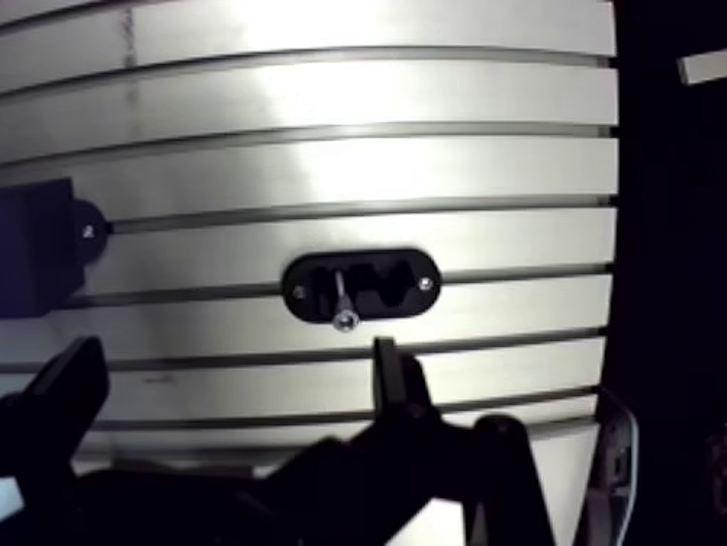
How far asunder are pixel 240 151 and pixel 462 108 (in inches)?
5.68

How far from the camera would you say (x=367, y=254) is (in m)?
0.36

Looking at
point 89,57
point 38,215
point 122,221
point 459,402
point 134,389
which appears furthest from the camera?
point 459,402

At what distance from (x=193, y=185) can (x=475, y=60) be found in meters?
0.20

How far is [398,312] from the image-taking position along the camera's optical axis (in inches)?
14.21

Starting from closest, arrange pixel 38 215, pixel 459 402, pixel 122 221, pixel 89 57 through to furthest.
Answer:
pixel 38 215 < pixel 89 57 < pixel 122 221 < pixel 459 402

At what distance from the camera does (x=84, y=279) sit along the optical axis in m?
0.35

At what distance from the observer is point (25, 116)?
0.31 m

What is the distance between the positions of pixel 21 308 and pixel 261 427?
19.4cm

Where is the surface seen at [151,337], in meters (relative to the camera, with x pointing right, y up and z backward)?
(-0.147, -0.044, -0.365)

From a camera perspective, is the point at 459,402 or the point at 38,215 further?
the point at 459,402

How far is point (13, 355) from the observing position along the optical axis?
1.173 ft

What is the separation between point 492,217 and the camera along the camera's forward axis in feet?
1.20

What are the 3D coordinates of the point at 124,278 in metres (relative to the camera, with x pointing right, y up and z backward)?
(-0.161, -0.003, -0.352)

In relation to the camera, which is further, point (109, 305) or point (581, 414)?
point (581, 414)

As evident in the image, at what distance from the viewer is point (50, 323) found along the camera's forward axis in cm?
35.5

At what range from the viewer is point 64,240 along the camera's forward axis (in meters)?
0.31

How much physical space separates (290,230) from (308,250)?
0.69 inches

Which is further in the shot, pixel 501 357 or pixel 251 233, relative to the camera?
pixel 501 357

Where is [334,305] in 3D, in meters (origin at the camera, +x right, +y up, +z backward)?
(-0.018, -0.020, -0.338)

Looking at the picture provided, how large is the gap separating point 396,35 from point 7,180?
282 mm

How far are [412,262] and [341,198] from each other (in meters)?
0.06

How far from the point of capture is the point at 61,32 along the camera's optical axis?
303 millimetres
